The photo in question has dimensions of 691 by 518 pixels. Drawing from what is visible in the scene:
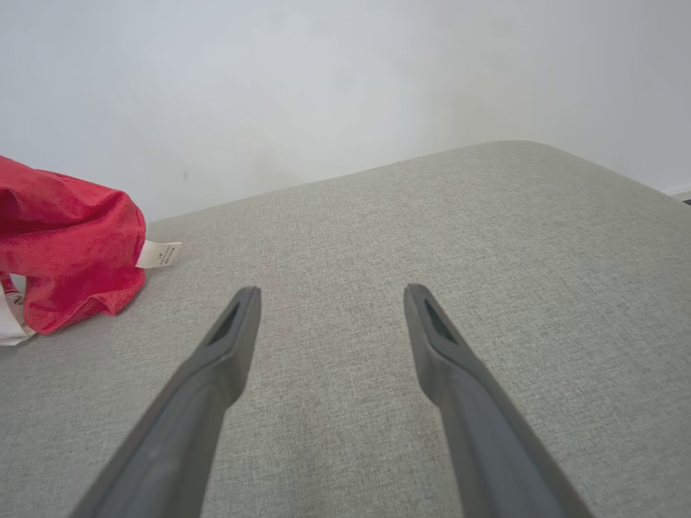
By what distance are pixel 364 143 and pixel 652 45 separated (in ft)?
1.627

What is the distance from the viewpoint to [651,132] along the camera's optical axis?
65.7 cm

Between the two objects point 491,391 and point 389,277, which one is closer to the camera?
point 491,391

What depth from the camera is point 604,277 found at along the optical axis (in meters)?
0.210

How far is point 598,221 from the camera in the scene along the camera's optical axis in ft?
0.853

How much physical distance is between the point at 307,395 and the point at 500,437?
133 mm

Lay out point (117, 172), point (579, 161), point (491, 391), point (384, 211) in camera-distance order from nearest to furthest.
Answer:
1. point (491, 391)
2. point (384, 211)
3. point (579, 161)
4. point (117, 172)

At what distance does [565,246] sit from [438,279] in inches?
3.64

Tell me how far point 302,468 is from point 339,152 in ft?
1.755

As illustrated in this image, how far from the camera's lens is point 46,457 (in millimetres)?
173

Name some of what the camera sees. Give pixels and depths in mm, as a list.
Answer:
- small tag (158, 254): 324 mm

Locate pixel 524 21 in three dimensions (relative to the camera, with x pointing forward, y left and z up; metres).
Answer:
(0.547, -0.269, 0.358)

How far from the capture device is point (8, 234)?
23.0 centimetres

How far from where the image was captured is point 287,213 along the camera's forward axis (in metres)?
0.363

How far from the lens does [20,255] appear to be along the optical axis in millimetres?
229

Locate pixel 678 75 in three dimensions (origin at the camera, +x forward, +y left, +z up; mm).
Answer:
(605, -576, 319)

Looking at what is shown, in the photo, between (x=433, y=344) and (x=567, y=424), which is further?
(x=567, y=424)

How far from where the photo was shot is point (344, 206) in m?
0.353
